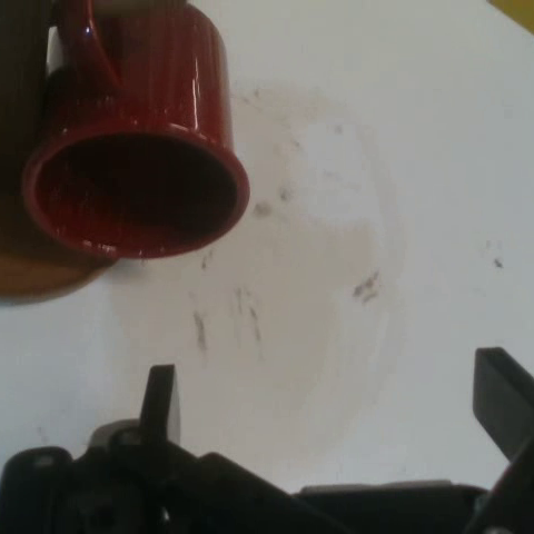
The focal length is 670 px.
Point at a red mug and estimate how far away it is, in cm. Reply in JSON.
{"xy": [132, 175], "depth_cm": 34.6}
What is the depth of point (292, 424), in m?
0.359
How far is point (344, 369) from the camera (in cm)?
37.9
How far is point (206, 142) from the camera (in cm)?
26.5
